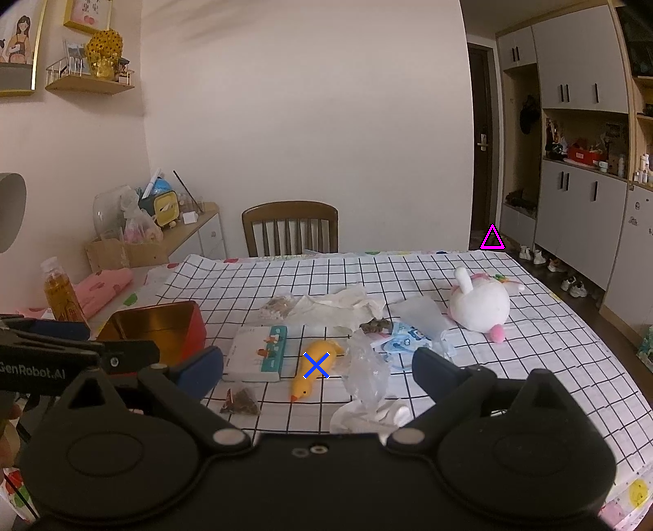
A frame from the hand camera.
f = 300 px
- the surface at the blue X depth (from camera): 16 in
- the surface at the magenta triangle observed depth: 110 in
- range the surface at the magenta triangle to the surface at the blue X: 119 in
